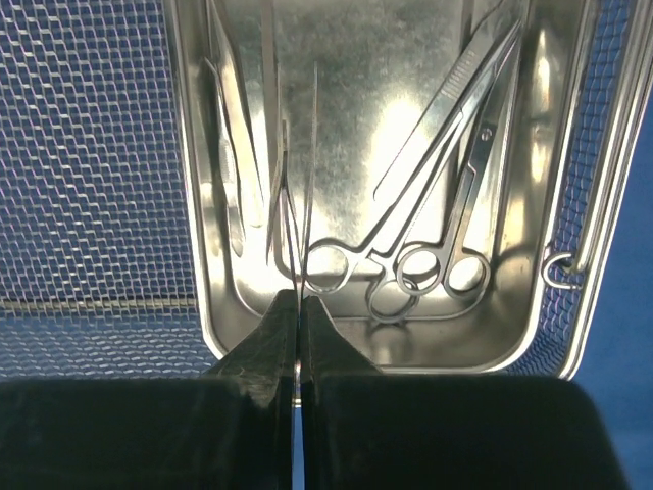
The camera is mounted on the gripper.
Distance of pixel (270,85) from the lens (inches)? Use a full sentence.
The z-distance from the camera to pixel (270,85) is 8.4 in.

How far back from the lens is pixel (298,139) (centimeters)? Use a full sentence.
The estimated depth of pixel (298,139) from the camera is 22.3 cm.

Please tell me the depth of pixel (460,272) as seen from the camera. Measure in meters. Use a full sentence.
Pixel (460,272) lies at roughly 0.249 m from the camera.

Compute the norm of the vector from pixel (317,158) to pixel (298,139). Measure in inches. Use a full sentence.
Pixel (298,139) lies at a distance from pixel (317,158) of about 0.5 in.

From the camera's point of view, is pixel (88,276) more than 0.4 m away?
no

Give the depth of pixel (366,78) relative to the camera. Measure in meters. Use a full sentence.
Measured from the camera, pixel (366,78) is 0.215 m away.

